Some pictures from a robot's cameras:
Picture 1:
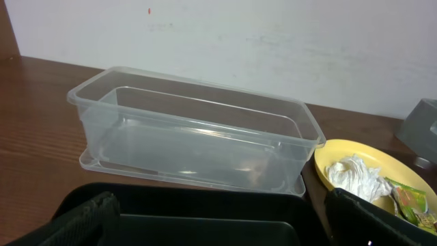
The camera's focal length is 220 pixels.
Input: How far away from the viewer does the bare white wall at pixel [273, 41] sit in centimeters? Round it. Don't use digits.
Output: Fifty-four centimetres
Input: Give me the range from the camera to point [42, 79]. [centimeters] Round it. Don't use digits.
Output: Fifty-one centimetres
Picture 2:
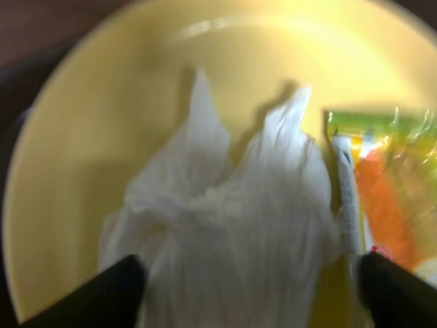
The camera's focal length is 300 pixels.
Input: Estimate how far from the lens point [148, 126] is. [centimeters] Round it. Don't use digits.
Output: Thirteen centimetres
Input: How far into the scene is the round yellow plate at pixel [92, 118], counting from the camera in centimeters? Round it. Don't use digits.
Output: Thirteen centimetres
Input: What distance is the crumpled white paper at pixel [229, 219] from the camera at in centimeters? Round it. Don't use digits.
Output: Ten centimetres
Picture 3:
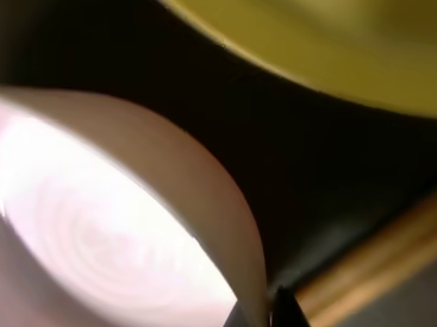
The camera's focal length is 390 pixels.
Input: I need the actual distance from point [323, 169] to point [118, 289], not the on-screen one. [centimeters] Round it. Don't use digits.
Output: Eight centimetres
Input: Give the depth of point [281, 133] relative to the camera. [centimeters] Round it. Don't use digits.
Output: Ten centimetres
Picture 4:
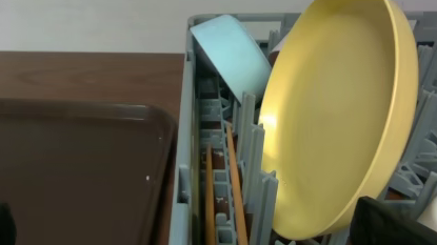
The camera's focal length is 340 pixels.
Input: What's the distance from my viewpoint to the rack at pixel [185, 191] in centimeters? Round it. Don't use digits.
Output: Twenty-one centimetres
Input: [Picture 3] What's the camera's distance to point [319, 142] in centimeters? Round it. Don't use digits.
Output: Ten centimetres
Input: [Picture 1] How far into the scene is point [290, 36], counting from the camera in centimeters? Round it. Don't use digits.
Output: Fifty-three centimetres
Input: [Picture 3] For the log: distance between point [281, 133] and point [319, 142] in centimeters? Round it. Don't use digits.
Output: One centimetre
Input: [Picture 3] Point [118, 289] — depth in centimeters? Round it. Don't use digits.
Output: Fourteen centimetres
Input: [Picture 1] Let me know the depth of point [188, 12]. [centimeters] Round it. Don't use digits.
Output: Fifty-two centimetres
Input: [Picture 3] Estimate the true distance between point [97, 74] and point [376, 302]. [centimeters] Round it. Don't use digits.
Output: Eleven centimetres
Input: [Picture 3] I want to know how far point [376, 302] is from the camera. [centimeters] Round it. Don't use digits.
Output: Eleven centimetres
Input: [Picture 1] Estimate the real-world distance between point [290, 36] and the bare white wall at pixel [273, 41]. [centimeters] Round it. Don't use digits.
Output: Four centimetres
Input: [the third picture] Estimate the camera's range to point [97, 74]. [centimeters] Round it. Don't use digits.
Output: Eleven centimetres
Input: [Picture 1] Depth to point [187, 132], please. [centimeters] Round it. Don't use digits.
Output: Twenty-seven centimetres
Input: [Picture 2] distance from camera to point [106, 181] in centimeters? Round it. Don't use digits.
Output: Thirteen centimetres
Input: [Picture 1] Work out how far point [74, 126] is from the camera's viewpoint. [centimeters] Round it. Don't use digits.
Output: Thirty-eight centimetres
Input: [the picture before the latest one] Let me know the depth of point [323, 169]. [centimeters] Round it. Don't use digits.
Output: Ten centimetres
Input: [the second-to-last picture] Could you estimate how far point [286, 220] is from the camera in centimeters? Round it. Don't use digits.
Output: Eleven centimetres
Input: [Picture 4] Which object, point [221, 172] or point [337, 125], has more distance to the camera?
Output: Point [221, 172]
